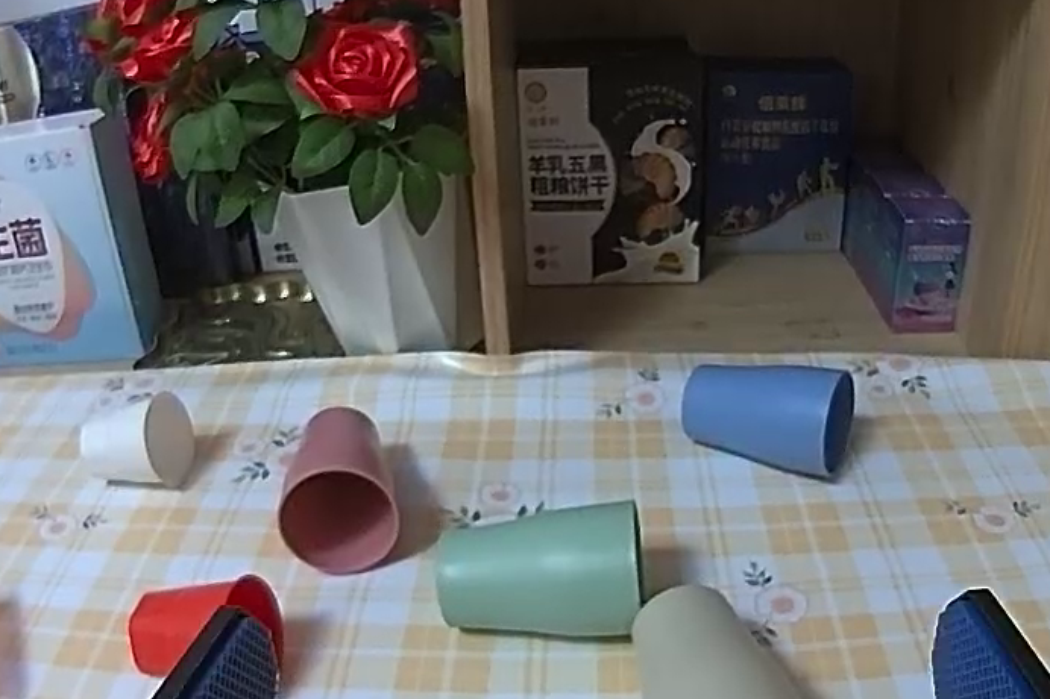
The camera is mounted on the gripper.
### The arm sets a ruler down so it separates the teal cup at (565, 575) from the red cup at (337, 514). Which side of the ruler is the teal cup at (565, 575) on in the image, right or left?
right

### Approaching the red cup at (337, 514) to sweep it over to the teal cup at (565, 575): come at it from the right or left, in camera terms?
left

### Moving the blue-white box at (17, 226) the greatest distance sideways to touch a side border, which border, right or left, would it touch?
right

